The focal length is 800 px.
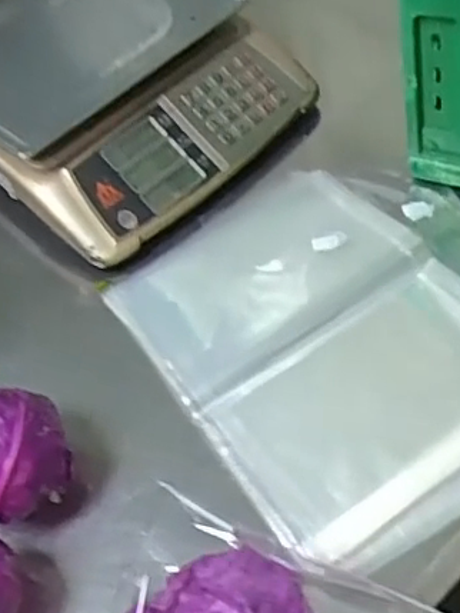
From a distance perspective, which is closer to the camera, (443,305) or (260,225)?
(443,305)

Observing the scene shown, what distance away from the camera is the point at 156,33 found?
882 millimetres

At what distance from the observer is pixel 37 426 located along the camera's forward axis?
59.6cm

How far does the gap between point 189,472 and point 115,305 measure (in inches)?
7.97

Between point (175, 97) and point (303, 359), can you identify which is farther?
point (175, 97)

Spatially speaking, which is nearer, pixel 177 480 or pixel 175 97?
pixel 177 480

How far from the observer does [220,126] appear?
2.781 feet

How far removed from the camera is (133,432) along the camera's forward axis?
2.231 ft

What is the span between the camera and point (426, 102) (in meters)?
0.758

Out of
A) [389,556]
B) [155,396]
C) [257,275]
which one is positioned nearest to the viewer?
[389,556]

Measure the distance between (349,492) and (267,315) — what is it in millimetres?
187

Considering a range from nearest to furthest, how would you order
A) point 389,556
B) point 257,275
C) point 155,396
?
point 389,556 → point 155,396 → point 257,275

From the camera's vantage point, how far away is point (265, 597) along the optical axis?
19.04 inches

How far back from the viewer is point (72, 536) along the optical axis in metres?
0.644

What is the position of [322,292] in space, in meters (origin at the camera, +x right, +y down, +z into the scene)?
(0.087, -0.014, 0.748)

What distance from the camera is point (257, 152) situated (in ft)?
2.788

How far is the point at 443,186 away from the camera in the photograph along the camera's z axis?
2.669 feet

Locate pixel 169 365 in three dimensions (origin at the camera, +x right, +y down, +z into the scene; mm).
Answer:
(-54, 52, 714)

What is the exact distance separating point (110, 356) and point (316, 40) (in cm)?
107.4

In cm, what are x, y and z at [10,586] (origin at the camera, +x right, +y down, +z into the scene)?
(-14.8, 18.8, 54.8)

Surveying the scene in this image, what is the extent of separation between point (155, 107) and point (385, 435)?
40.9 centimetres

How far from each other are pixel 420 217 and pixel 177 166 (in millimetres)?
256

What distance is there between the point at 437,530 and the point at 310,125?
47.9 centimetres
